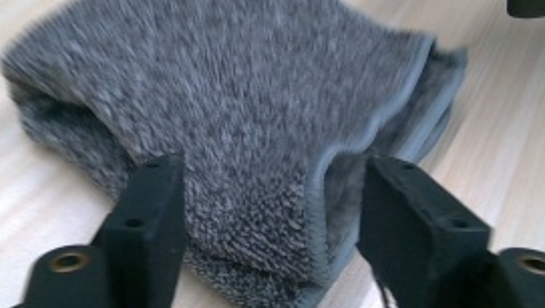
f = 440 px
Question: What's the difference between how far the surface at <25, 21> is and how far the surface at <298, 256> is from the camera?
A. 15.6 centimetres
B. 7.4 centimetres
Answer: B.

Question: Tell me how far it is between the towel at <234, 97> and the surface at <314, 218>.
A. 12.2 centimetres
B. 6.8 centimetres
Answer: B.

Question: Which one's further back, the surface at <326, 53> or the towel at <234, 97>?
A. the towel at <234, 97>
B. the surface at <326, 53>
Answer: B.

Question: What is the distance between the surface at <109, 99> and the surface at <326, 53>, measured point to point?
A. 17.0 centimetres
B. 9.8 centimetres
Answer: B.

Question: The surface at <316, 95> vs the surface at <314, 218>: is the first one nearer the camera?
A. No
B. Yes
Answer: A.

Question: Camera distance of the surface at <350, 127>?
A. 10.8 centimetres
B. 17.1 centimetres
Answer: B.

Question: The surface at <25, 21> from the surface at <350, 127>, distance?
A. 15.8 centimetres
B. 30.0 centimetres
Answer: A.

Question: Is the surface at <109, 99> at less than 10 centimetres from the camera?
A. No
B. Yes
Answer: A.

